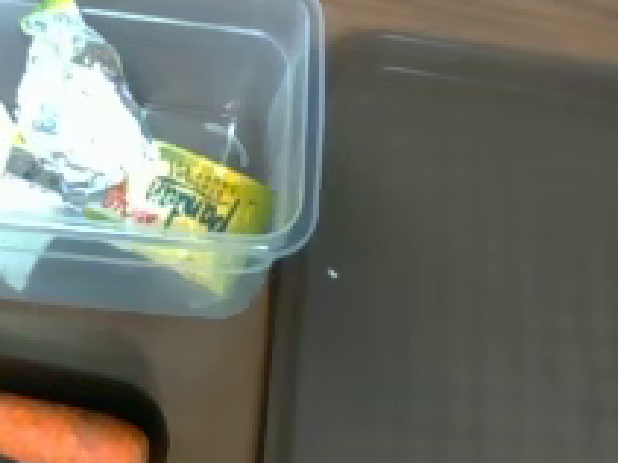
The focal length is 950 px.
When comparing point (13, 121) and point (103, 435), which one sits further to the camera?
point (13, 121)

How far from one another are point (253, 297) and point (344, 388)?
58 mm

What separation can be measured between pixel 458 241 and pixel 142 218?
157 millimetres

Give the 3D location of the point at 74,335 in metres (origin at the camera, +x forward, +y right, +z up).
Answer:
(0.422, -0.107, -0.047)

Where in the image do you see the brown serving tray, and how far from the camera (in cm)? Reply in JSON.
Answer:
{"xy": [590, 367], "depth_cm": 46.4}

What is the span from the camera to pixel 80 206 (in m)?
0.432

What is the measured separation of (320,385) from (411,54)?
0.640 ft

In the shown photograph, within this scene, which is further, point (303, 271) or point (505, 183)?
point (505, 183)

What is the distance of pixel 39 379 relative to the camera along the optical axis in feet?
1.343

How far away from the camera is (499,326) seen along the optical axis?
464 millimetres

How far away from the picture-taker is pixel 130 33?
430 millimetres

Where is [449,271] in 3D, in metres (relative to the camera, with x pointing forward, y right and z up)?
(0.473, 0.066, -0.019)

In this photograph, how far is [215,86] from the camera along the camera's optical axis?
458 millimetres

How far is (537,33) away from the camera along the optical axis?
0.556 metres

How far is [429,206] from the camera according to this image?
1.599 ft

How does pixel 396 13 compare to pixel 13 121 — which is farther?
pixel 396 13

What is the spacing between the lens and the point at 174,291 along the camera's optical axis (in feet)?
1.306

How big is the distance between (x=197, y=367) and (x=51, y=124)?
0.424ft
